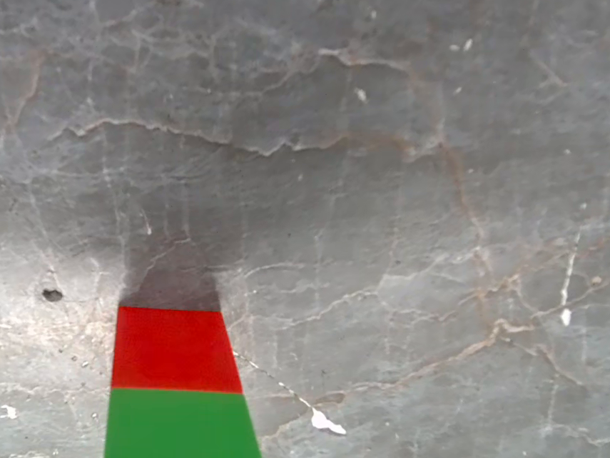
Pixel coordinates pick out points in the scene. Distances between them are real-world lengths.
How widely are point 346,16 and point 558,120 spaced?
6.7cm

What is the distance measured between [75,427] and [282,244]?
0.291 feet

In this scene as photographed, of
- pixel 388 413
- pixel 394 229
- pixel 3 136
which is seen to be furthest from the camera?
pixel 388 413

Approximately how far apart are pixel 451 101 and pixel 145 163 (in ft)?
0.271

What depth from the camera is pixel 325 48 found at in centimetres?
13.1

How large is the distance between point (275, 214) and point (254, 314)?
0.030 m

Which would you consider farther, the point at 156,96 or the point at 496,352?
the point at 496,352

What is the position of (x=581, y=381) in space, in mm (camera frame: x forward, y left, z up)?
(196, -95, -53)

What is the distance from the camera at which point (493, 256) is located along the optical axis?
16.7cm

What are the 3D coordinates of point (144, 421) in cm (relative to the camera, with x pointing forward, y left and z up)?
(9.4, 3.4, -3.8)

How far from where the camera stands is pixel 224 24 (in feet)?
0.398

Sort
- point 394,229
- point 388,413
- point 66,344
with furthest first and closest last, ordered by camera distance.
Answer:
point 388,413, point 394,229, point 66,344

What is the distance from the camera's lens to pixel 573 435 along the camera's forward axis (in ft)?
0.676

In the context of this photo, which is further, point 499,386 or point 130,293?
point 499,386

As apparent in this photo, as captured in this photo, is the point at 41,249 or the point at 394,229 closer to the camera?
the point at 41,249

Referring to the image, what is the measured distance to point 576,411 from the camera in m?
0.202

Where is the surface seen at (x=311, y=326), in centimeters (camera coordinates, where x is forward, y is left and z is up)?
(15.6, -0.1, -2.9)

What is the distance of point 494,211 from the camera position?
0.162m

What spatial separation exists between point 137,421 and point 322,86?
0.090 meters

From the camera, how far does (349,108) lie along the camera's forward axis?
13.8cm

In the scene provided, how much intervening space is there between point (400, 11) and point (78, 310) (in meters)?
0.112

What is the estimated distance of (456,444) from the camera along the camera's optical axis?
19.1 centimetres

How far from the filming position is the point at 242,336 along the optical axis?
14.9 cm
